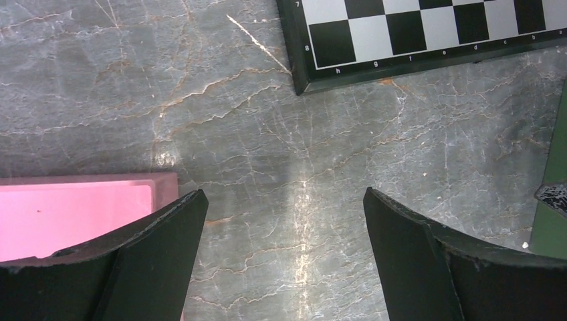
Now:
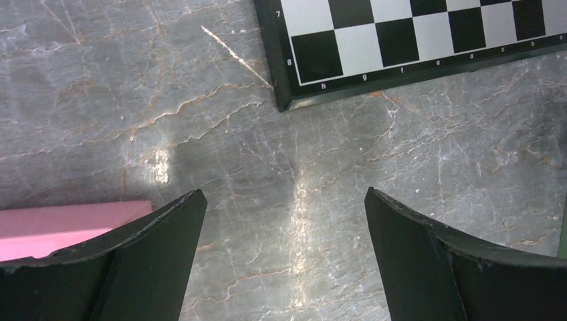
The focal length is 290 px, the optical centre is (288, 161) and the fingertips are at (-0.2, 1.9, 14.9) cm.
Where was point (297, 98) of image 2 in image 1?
[314, 81]
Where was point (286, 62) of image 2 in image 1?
[304, 48]
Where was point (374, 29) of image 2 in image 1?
[384, 20]
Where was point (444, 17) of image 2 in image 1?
[450, 10]
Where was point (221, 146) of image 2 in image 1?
[242, 125]
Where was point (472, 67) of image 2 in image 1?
[476, 58]
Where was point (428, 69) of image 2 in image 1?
[435, 58]
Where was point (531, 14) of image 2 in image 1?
[531, 9]
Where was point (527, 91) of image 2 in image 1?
[529, 84]
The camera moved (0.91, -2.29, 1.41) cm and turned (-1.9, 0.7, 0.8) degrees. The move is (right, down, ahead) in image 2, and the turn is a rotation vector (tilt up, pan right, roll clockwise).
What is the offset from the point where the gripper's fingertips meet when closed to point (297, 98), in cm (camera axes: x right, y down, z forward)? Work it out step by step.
In image 1: (314, 81)
Lens distortion: small
Corrected for the turn = (314, 81) rotated by (1.9, -0.7, -0.8) degrees = (309, 70)
Parallax in y = 70 - 98 = -28 px
Pixels from centre = 70 - 161 = -91 px
Depth = (focal length · move down - pixels from centre · move ahead) / parallax = (290 · (-2.29) - (-91) · 1.41) / (-28) = (-664.1 - (-128.31)) / (-28) = -535.79 / (-28) = 19.1 cm
Right of the camera = (x - centre x) · depth / focal length = (297 - 288) · 19.1 / 290 = 0.6 cm
Down from the camera = (y - centre y) · depth / focal length = (98 - 161) · 19.1 / 290 = -4.1 cm
From the fingertips = (right, down, depth) - fingertips = (0.6, -4.1, 19.1) - (-0.2, 1.9, 14.9) = (0.8, -6.0, 4.2) cm
Would the fingertips close on that exact spot? no
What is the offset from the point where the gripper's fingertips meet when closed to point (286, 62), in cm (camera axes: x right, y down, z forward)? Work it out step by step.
In image 1: (304, 48)
Lens distortion: small
Corrected for the turn = (304, 48) rotated by (1.9, -0.7, -0.8) degrees = (299, 37)
Parallax in y = 37 - 62 = -25 px
Pixels from centre = 37 - 161 = -124 px
Depth = (focal length · move down - pixels from centre · move ahead) / parallax = (290 · (-2.29) - (-124) · 1.41) / (-25) = (-664.1 - (-174.84)) / (-25) = -489.26 / (-25) = 19.6 cm
Right of the camera = (x - centre x) · depth / focal length = (286 - 288) · 19.6 / 290 = -0.1 cm
Down from the camera = (y - centre y) · depth / focal length = (62 - 161) · 19.6 / 290 = -6.7 cm
From the fingertips = (right, down, depth) - fingertips = (-0.1, -6.7, 19.6) - (-0.2, 1.9, 14.9) = (0.1, -8.6, 4.7) cm
Would the fingertips close on that exact spot? no
